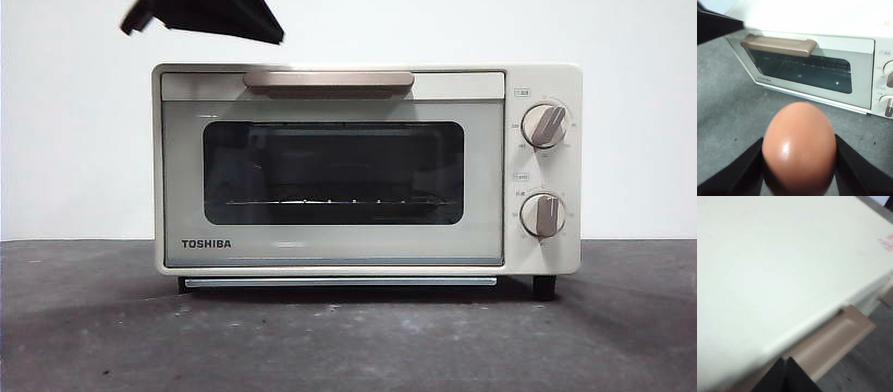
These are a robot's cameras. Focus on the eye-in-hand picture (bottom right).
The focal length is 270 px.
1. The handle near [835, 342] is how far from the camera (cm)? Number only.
18.4
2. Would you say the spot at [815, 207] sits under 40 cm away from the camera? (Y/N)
Y
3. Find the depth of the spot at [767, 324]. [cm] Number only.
15.9
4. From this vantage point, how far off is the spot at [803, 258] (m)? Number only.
0.216
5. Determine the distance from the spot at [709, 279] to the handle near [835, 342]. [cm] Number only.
9.4
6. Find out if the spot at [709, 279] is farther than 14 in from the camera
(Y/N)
N
